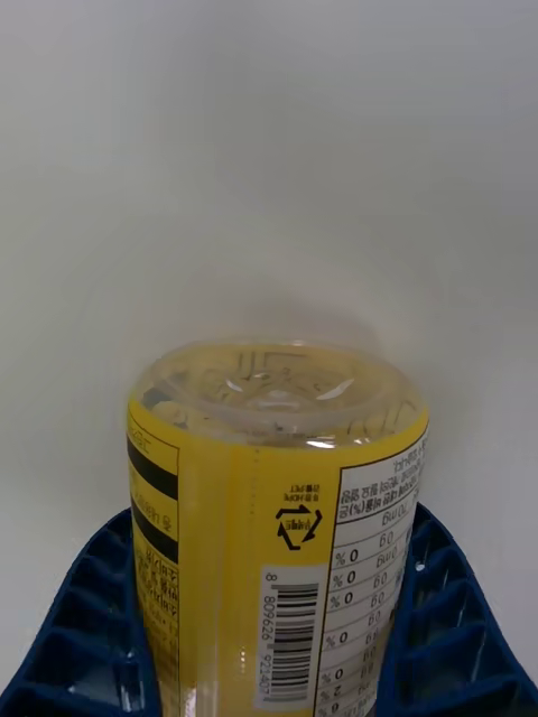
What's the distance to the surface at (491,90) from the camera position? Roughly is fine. 0.10 metres
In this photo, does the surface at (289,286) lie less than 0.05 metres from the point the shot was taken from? no
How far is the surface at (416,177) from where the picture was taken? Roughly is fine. 0.11 metres
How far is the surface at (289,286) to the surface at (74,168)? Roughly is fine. 0.07 metres
